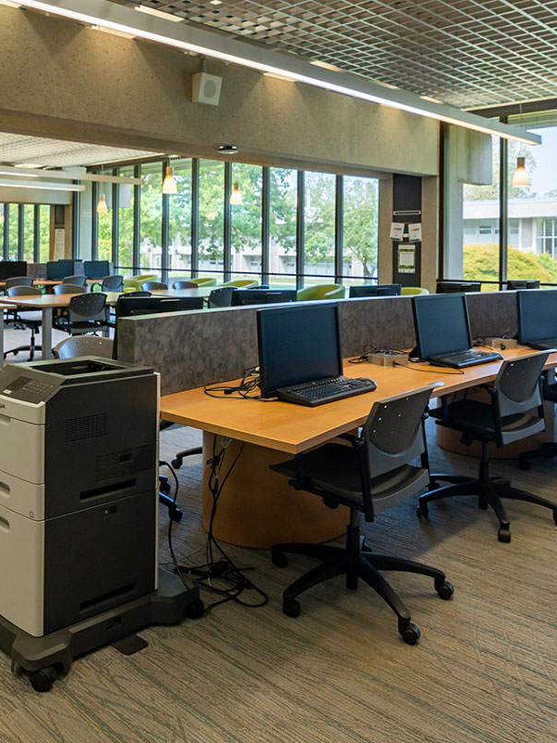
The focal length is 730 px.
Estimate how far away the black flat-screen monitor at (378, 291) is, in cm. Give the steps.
Opposite edges: (348, 291), (401, 289)
Real size ≈ 40.1 cm
Apparent size = √((401 - 348)² + (291 - 289)²) = 53 px
Depth = focal length × real size / apparent size = 730 × 40.1 / 53 = 552.3 cm
